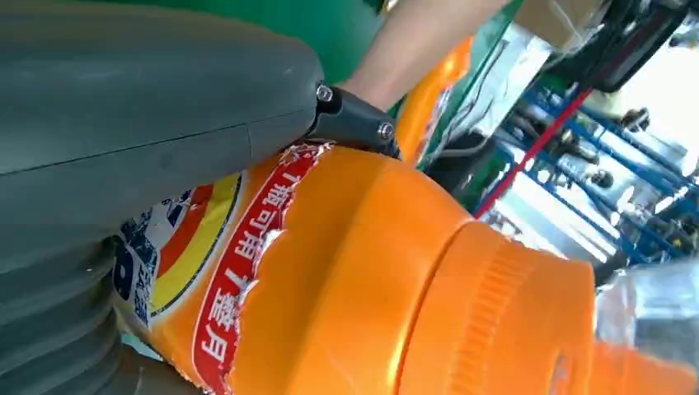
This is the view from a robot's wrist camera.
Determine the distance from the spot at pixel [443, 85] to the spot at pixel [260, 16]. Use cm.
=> Estimated: 30 cm.
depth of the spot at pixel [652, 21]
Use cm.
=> About 131 cm.
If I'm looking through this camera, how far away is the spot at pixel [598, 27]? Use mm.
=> Estimated at 641 mm.
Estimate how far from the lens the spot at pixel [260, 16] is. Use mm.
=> I'd say 310 mm.
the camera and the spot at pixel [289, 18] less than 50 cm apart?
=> Yes
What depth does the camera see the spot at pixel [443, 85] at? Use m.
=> Roughly 0.52 m from the viewpoint.
